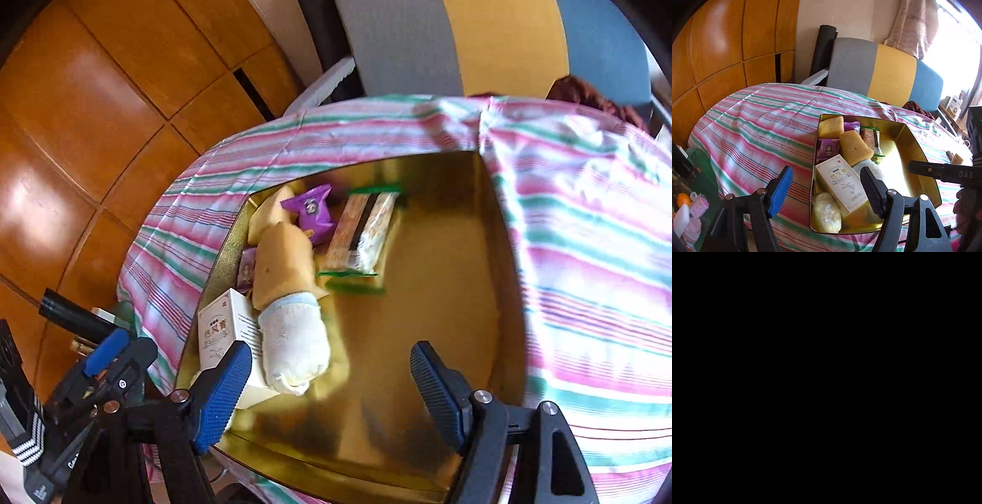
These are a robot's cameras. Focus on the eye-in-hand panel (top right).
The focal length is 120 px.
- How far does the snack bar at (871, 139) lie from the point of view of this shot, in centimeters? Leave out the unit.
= 29.5
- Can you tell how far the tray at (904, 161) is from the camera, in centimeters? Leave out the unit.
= 27.8
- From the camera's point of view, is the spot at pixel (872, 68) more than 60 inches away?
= No
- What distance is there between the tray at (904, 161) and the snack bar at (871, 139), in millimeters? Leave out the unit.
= 121
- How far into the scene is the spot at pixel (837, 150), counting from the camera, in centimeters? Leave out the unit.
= 25.3
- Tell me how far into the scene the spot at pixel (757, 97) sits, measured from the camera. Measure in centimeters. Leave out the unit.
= 47.2
